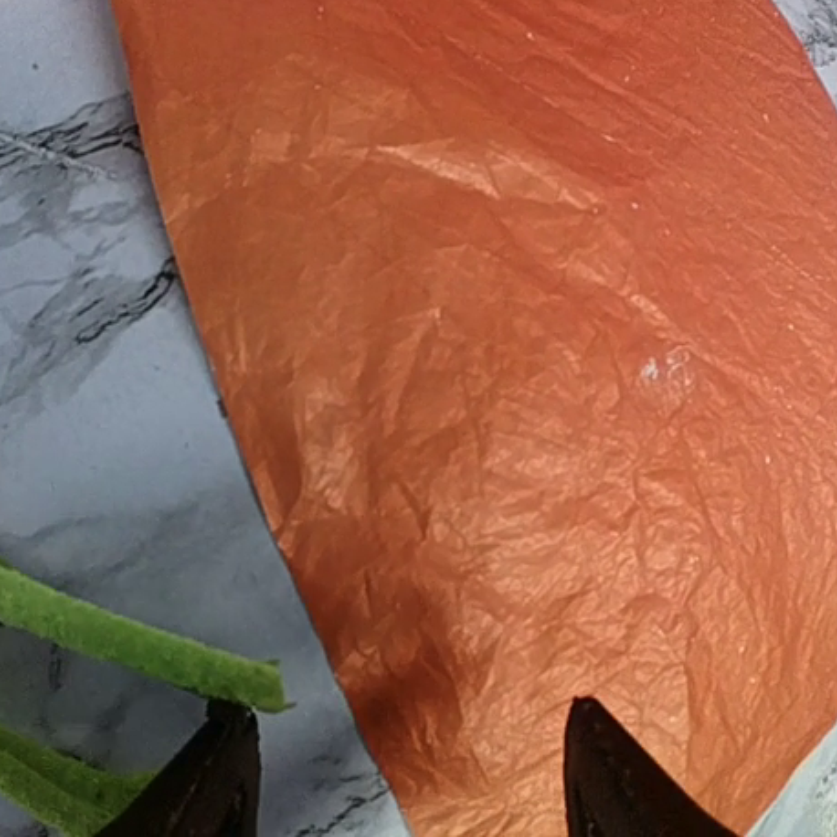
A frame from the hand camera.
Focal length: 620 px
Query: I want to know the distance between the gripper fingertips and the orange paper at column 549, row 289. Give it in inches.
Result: 3.7 inches
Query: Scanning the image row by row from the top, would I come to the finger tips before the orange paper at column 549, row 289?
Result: no
